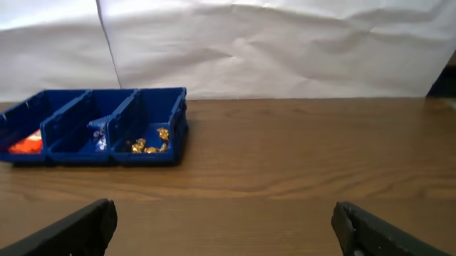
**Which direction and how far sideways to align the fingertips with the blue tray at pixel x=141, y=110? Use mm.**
left: 173

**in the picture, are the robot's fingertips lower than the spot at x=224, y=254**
no

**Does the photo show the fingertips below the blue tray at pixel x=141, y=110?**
yes

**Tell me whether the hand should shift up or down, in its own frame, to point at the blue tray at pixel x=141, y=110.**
down

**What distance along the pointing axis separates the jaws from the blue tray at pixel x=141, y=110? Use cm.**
34.2

